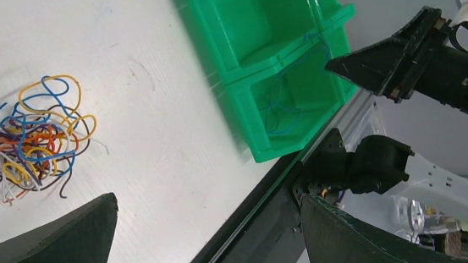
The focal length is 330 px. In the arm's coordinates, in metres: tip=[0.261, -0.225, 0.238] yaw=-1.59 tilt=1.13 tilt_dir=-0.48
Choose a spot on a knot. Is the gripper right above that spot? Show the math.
Knot: at (27, 140)
Spot straight below the gripper: (47, 190)
Gap right in the image: about -0.033 m
Gap up in the image: about 0.039 m
Image right, in the arm's axes = (cos(yaw), sin(yaw)) = (cos(-1.59), sin(-1.59)) = (-0.019, -1.000)
Image up, in the arm's axes = (-sin(yaw), cos(yaw)) = (1.000, -0.019)
Move = gap right * image right + gap up * image up = -0.033 * (-0.019, -1.000) + 0.039 * (1.000, -0.019) = (0.040, 0.032) m
Goal = tip + move = (0.261, -0.225) + (0.040, 0.032) = (0.301, -0.193) m
Distance to move = sqrt(0.040^2 + 0.032^2) = 0.051 m
Lined up (within 0.02 m)? 0.051 >= 0.02, so no
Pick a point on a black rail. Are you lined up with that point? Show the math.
Black rail: at (260, 233)
Spot straight below the gripper: (47, 190)
Gap right in the image: about 0.307 m
Gap up in the image: about -0.072 m
Image right, in the arm's axes = (cos(yaw), sin(yaw)) = (cos(-1.59), sin(-1.59)) = (-0.019, -1.000)
Image up, in the arm's axes = (-sin(yaw), cos(yaw)) = (1.000, -0.019)
Move = gap right * image right + gap up * image up = 0.307 * (-0.019, -1.000) + (-0.072) * (1.000, -0.019) = (-0.078, -0.306) m
Goal = tip + move = (0.261, -0.225) + (-0.078, -0.306) = (0.183, -0.531) m
Distance to move = sqrt((-0.078)^2 + (-0.306)^2) = 0.316 m
Lined up (within 0.02 m)? 0.316 >= 0.02, so no
